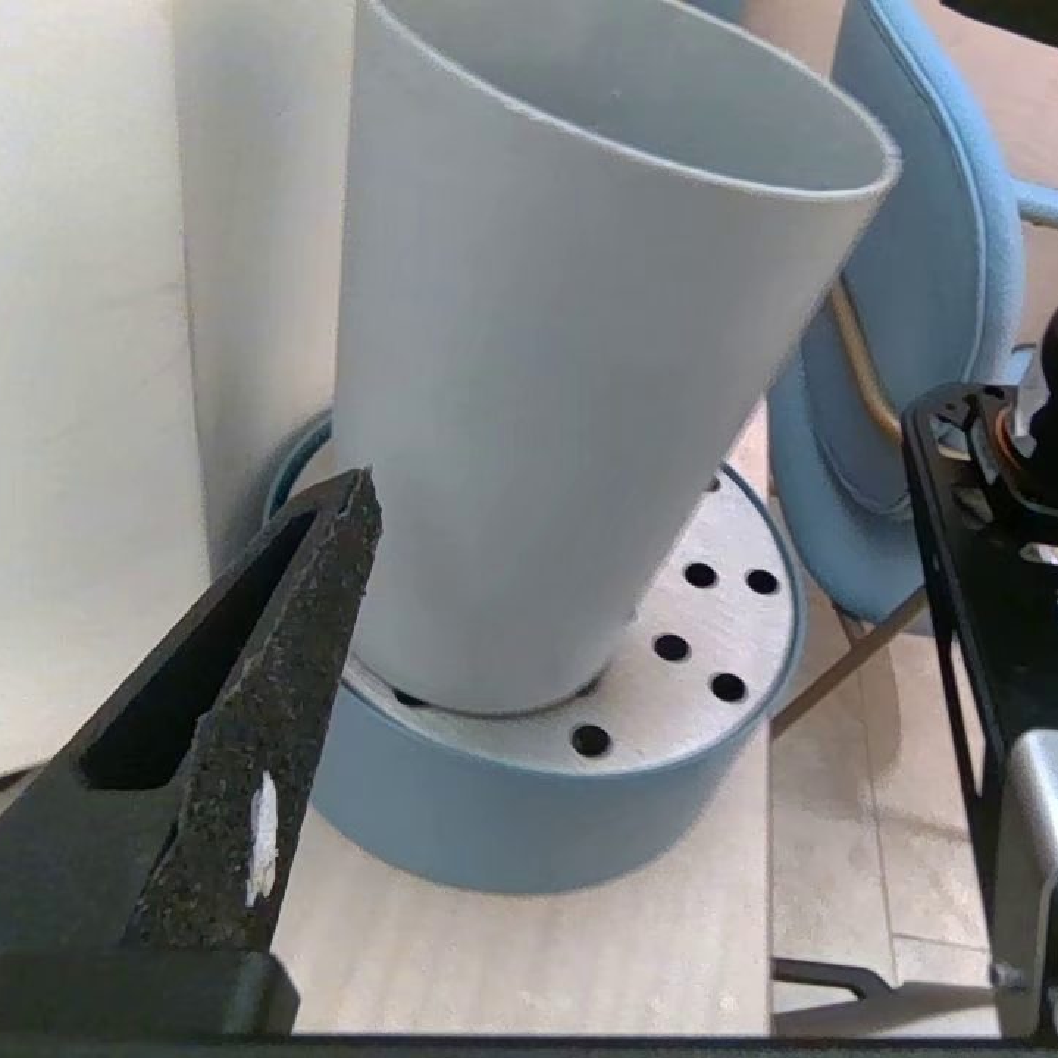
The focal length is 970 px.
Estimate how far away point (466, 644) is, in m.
0.164
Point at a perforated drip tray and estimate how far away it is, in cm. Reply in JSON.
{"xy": [529, 822], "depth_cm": 18.6}
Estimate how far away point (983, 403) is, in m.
0.473
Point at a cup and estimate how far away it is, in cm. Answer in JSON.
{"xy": [573, 369], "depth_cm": 12.2}
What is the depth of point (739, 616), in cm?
21.6
